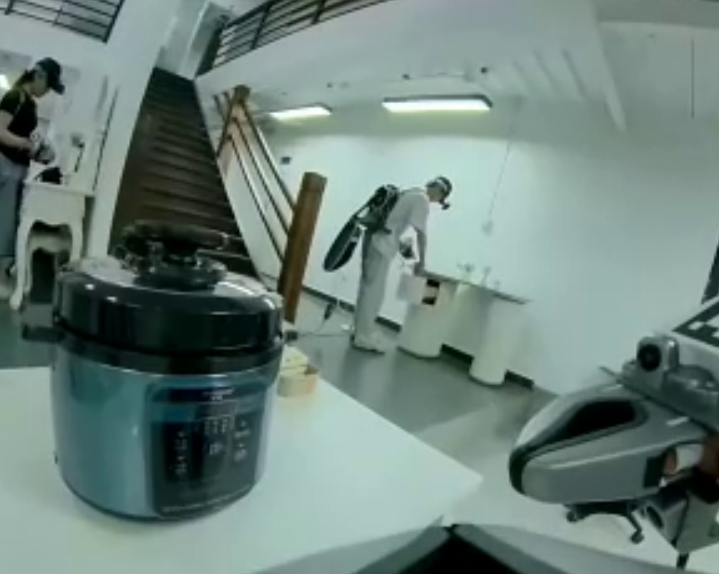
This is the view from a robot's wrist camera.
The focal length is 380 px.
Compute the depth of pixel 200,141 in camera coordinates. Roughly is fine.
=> ~476 centimeters
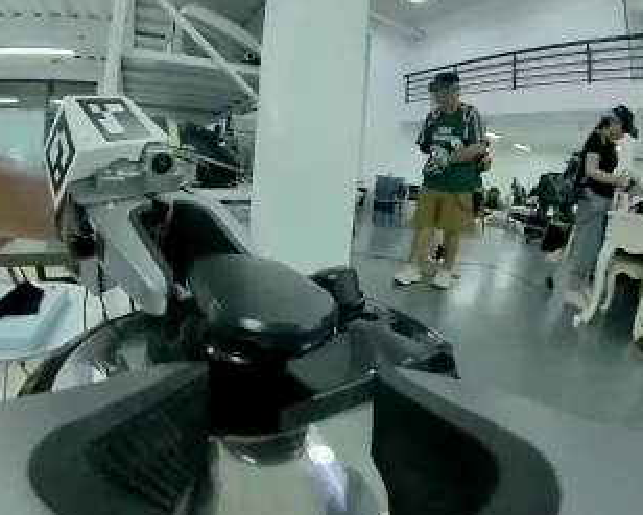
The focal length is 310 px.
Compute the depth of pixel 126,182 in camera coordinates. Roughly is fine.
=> ~21 centimeters
